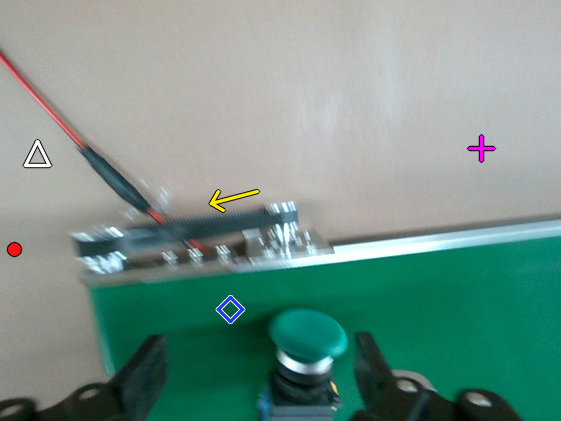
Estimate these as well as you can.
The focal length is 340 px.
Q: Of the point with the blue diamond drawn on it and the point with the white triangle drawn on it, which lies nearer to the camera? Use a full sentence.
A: Of the point with the white triangle drawn on it and the point with the blue diamond drawn on it, the one nearer the lens is the point with the blue diamond drawn on it.
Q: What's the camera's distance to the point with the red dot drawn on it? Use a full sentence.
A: The range from the camera to the point with the red dot drawn on it is 231 mm.
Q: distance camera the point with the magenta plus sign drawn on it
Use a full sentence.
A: The point with the magenta plus sign drawn on it sits 260 mm from the camera.
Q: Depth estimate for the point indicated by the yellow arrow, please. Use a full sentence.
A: Measured from the camera, the point indicated by the yellow arrow is 241 mm away.
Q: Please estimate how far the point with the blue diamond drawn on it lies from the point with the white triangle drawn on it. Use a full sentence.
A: The distance from the point with the blue diamond drawn on it to the point with the white triangle drawn on it is 166 mm.
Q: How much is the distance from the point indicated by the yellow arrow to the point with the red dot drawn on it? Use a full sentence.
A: The distance separating the point indicated by the yellow arrow and the point with the red dot drawn on it is roughly 138 mm.
